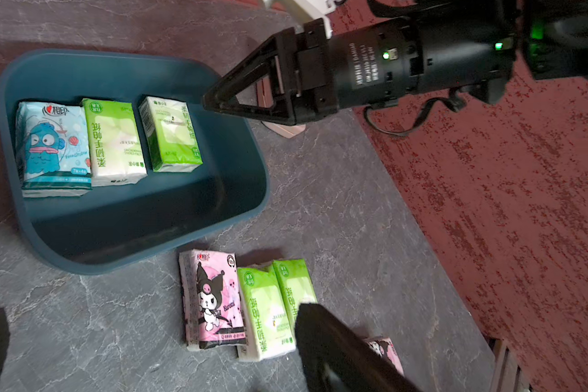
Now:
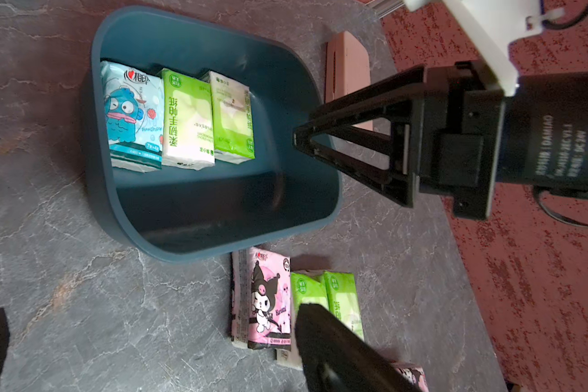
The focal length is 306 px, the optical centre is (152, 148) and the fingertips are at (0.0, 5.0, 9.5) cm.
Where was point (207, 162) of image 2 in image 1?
[140, 174]
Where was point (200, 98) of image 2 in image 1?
[123, 118]
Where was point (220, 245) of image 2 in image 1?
[149, 248]
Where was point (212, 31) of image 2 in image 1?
[127, 59]
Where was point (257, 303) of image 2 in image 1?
[203, 303]
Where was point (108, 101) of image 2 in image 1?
[29, 138]
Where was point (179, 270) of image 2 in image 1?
[125, 286]
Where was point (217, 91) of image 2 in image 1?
[156, 112]
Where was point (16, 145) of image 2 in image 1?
out of view
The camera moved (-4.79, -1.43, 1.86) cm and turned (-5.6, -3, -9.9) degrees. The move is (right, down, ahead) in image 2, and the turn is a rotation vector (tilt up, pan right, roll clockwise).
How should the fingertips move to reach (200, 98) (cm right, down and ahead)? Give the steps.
Same point in image 1: (123, 118)
Lens distortion: small
Without the rotation = (123, 118) rotated by (5.6, 3, 9.9) degrees = (147, 84)
Parallax in x = 147 − 200 = -53 px
Pixels from centre = 147 − 152 = -5 px
Depth = (focal length × move right − pixels from centre × move ahead) / parallax = (306 × (-4.79) − (-5) × 1.86) / (-53) = (-1465.74 − (-9.3)) / (-53) = -1456.44 / (-53) = 27.5 cm
Right of the camera ≈ 4.3 cm
Down from the camera ≈ -4.2 cm
Offset = (right, down, depth) − fingertips = (4.3, -4.2, 27.5) − (0.0, 5.0, 9.5) = (4.3, -9.2, 18.0) cm
Would the fingertips close on that exact spot? no
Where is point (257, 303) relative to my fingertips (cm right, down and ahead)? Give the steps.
Same point in image 1: (203, 303)
Lens distortion: small
Without the rotation = (203, 303) rotated by (5.6, 3, 9.9) degrees = (193, 276)
Parallax in x = 193 − 257 = -64 px
Pixels from centre = 193 − 152 = 41 px
Depth = (focal length × move right − pixels from centre × move ahead) / parallax = (306 × (-4.79) − 41 × 1.86) / (-64) = (-1465.74 − 76.26) / (-64) = -1542 / (-64) = 24.1 cm
Right of the camera ≈ 8.3 cm
Down from the camera ≈ 11.5 cm
Offset = (right, down, depth) − fingertips = (8.3, 11.5, 24.1) − (0.0, 5.0, 9.5) = (8.3, 6.5, 14.6) cm
Would the fingertips close on that exact spot? no
